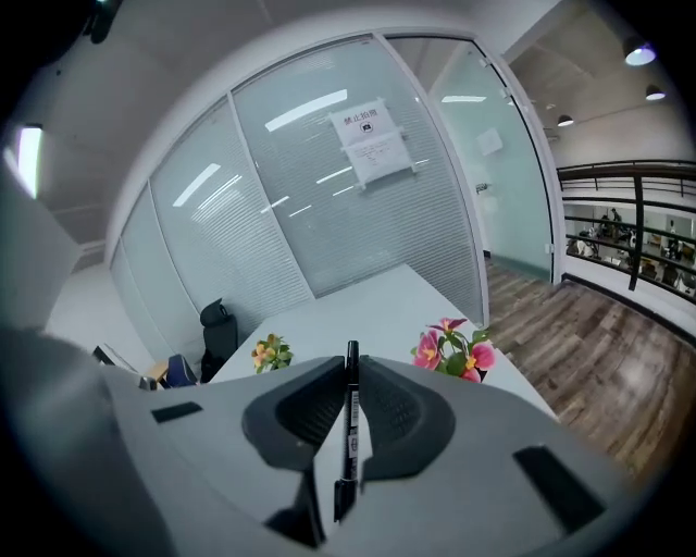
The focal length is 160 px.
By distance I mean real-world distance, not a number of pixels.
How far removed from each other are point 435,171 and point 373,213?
0.452 metres

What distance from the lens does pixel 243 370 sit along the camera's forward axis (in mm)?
533

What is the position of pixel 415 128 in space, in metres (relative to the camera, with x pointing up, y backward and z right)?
(0.852, -0.725, 0.367)

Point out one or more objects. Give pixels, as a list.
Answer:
- black pen (349,435)

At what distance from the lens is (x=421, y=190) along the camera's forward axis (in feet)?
2.743

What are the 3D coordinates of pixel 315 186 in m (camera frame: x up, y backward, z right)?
(0.505, -0.845, -0.203)

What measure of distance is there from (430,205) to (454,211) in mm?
164

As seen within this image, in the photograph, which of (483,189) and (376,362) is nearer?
(376,362)

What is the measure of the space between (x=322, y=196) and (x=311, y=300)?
0.629 metres

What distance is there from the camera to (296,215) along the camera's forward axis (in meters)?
0.895

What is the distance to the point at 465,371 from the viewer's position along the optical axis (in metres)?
0.151

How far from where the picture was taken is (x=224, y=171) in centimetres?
80.3

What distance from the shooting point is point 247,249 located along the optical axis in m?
0.946

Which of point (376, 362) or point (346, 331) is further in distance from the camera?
point (346, 331)

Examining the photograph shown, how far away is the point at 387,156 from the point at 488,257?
6.942 feet

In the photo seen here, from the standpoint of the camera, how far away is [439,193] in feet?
2.740

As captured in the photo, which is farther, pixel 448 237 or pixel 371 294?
pixel 448 237

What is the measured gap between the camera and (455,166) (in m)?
0.768
